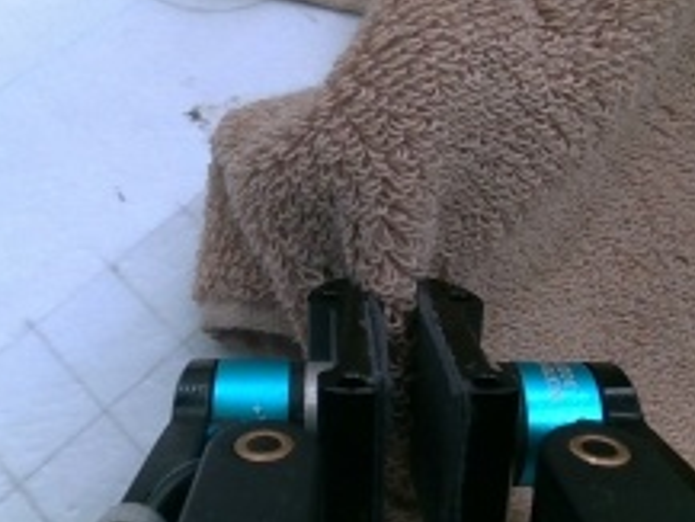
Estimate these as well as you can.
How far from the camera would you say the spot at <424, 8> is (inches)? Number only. 3.9
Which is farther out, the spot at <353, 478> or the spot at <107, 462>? spot at <107, 462>
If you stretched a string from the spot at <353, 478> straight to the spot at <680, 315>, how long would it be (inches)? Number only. 3.2
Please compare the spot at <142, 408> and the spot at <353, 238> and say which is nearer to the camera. spot at <353, 238>
